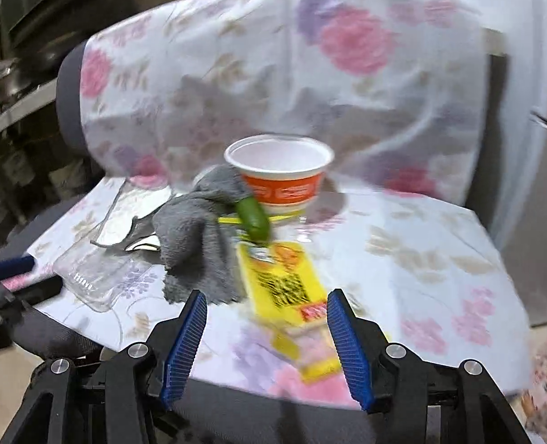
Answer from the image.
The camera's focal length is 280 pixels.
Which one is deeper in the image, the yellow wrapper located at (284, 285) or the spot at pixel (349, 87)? spot at pixel (349, 87)
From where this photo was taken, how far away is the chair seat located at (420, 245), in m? 0.305
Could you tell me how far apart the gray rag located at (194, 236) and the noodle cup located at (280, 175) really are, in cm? 12.4
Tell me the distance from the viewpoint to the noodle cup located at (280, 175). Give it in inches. 12.8
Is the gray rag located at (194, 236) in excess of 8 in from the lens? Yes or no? Yes.
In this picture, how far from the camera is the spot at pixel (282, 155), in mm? 430
